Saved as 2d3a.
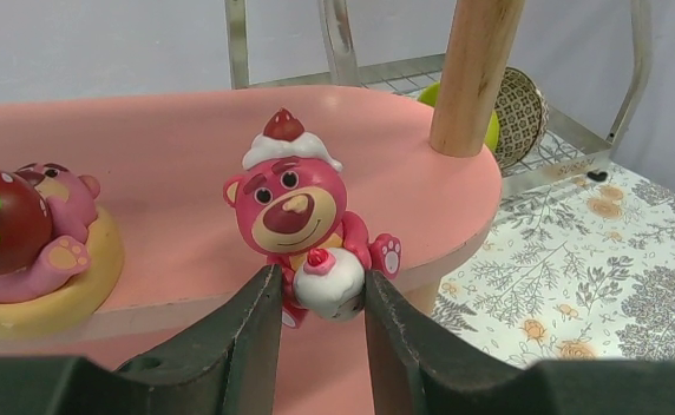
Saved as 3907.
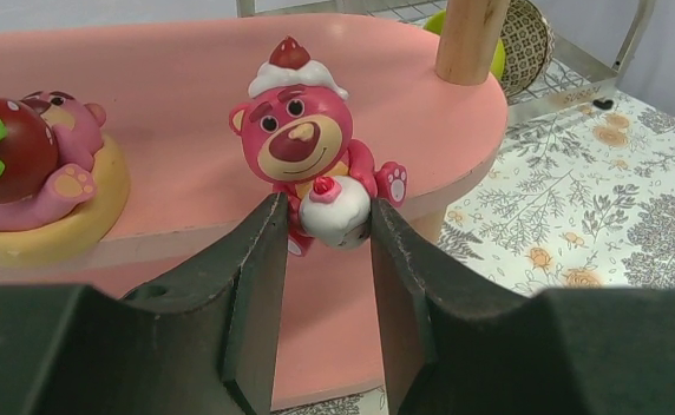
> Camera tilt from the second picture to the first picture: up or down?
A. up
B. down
A.
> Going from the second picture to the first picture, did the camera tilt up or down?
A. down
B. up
B.
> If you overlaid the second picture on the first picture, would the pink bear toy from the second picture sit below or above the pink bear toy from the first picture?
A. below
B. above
B.
